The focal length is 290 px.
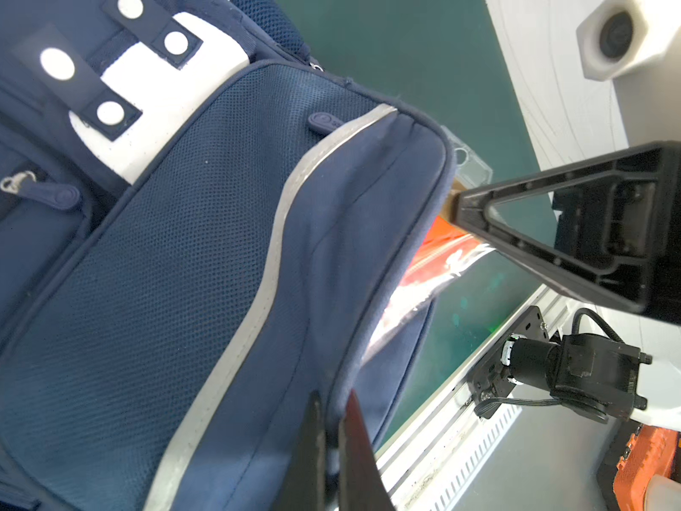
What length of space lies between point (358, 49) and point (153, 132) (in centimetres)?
28.1

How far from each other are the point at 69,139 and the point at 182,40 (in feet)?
0.28

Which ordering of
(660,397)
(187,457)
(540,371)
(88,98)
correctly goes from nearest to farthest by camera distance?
(187,457) < (88,98) < (660,397) < (540,371)

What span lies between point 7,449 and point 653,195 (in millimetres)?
292

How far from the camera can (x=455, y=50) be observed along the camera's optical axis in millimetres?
450

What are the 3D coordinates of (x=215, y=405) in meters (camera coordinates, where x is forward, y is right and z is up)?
(0.129, -0.057, -0.064)

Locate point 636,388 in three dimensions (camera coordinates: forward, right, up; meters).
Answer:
(0.336, 0.329, -0.139)

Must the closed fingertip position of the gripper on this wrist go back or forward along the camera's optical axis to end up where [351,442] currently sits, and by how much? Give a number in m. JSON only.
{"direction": "back", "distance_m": 0.023}

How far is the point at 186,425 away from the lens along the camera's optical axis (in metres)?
0.13

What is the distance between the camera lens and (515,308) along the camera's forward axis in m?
0.49

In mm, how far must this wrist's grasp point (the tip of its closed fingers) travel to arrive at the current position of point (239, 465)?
57

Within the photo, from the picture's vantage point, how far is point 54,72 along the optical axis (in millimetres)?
135

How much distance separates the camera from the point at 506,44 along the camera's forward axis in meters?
0.53

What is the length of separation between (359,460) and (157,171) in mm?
161

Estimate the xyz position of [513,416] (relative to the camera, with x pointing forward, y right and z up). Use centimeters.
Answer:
(47.1, 27.3, -23.8)

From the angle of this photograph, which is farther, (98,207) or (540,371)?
(540,371)

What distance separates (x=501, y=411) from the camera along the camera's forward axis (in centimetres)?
45.8

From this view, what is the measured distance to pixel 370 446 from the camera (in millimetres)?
71

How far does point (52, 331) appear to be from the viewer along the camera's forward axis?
129 millimetres

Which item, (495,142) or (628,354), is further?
(495,142)

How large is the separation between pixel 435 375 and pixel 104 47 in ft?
1.43

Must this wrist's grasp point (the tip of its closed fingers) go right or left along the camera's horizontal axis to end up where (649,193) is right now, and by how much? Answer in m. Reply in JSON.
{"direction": "right", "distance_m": 0.137}

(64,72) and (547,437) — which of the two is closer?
(64,72)

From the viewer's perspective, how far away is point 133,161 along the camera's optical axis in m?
0.15

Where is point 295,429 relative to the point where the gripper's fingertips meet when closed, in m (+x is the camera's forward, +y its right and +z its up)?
(0.019, -0.013, -0.015)

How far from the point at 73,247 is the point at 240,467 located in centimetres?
13.4

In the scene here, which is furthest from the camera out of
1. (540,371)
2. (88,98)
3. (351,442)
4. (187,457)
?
(540,371)
